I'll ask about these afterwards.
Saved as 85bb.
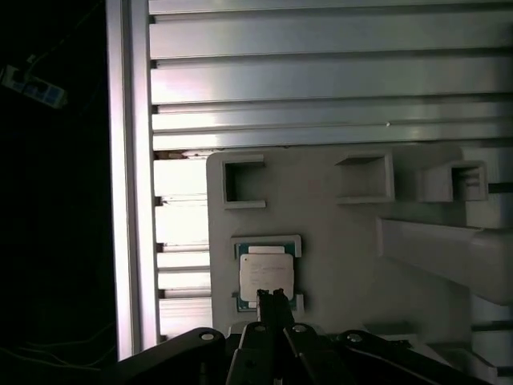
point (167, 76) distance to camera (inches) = 11
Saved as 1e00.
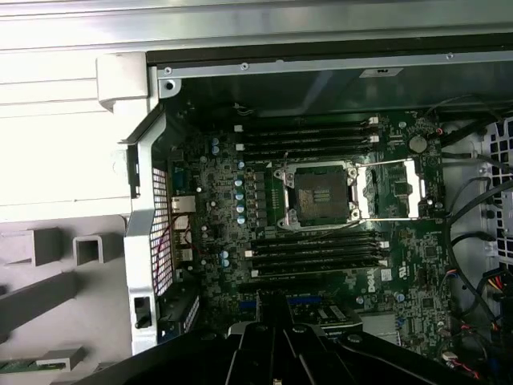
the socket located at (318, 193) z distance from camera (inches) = 14
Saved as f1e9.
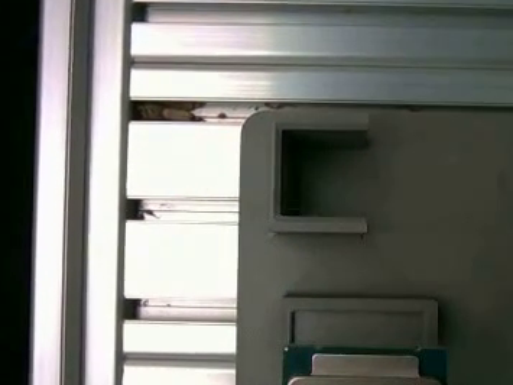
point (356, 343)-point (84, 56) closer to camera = point (356, 343)
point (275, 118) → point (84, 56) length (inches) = 4
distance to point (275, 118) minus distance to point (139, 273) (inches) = -2
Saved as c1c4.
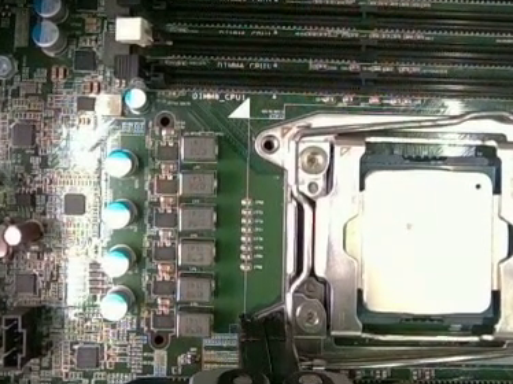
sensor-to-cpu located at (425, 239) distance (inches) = 6
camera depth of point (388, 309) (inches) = 7
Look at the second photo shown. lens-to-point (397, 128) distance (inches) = 14
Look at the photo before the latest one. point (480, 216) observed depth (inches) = 8
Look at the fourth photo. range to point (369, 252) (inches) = 6
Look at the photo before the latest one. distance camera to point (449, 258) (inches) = 8
